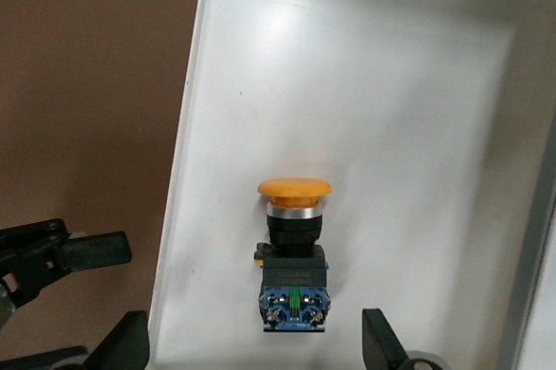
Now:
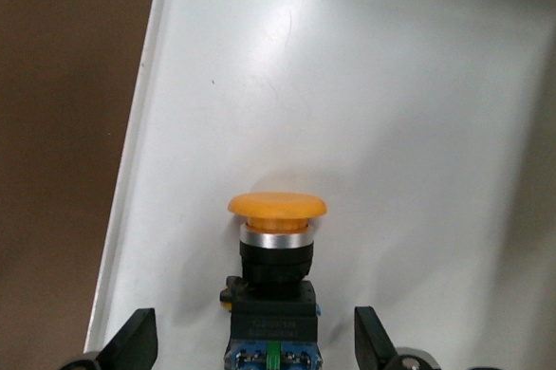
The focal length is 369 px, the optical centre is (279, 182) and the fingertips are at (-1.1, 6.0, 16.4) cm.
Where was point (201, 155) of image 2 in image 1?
[234, 149]
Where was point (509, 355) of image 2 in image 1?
[478, 290]
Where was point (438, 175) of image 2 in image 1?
[421, 157]
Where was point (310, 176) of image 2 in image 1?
[319, 163]
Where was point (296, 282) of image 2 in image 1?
[310, 243]
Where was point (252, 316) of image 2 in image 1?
[278, 269]
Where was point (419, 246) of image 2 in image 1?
[406, 214]
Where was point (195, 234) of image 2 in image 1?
[232, 210]
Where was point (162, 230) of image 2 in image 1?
[206, 208]
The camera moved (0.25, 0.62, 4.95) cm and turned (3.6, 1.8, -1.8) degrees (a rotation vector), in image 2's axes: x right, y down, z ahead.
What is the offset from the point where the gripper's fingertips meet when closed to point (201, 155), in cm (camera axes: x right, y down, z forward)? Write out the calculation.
In image 1: (234, 149)
Lens distortion: small
Corrected for the turn = (234, 149) rotated by (-3.6, -1.8, 1.8) degrees = (223, 171)
Parallax in x = 223 - 201 = 22 px
Pixels from centre = 223 - 279 = -56 px
Depth = (focal length · move right - pixels from centre · move ahead) / parallax = (369 · 0.25 - (-56) · 4.95) / 22 = (92.25 - (-277.2)) / 22 = 369.45 / 22 = 16.8 cm
Right of the camera = (x - centre x) · depth / focal length = (201 - 279) · 16.8 / 369 = -3.6 cm
Down from the camera = (y - centre y) · depth / focal length = (155 - 182) · 16.8 / 369 = -1.2 cm
From the fingertips = (right, down, depth) - fingertips = (-3.6, -1.2, 16.8) - (-1.1, 6.0, 16.4) = (-2.5, -7.2, 0.4) cm
Would closing now pinch that exact spot? no
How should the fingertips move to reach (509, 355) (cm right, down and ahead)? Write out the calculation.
In image 1: (478, 290)
Lens distortion: small
Corrected for the turn = (478, 290) rotated by (-3.6, -1.8, 1.8) degrees = (463, 320)
Parallax in x = 463 - 509 = -46 px
Pixels from centre = 463 - 279 = 184 px
Depth = (focal length · move right - pixels from centre · move ahead) / parallax = (369 · 0.25 - 184 · 4.95) / (-46) = (92.25 - 910.8) / (-46) = -818.55 / (-46) = 17.8 cm
Right of the camera ≈ 11.2 cm
Down from the camera ≈ 8.5 cm
From the fingertips = (right, down, depth) - fingertips = (11.2, 8.5, 17.8) - (-1.1, 6.0, 16.4) = (12.3, 2.5, 1.4) cm
Would closing now pinch that exact spot? no
